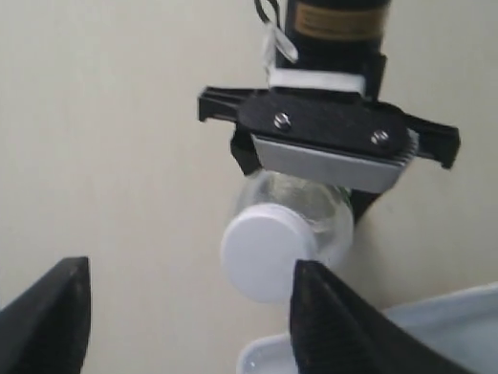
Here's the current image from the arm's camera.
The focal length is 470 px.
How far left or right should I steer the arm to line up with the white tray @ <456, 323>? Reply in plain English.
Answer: The off-center distance of the white tray @ <456, 323> from the gripper centerline is 20.6 cm to the right.
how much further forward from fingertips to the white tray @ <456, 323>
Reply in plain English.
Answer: In the pointing direction, the distance still to close between the jaws and the white tray @ <456, 323> is 20.4 cm.
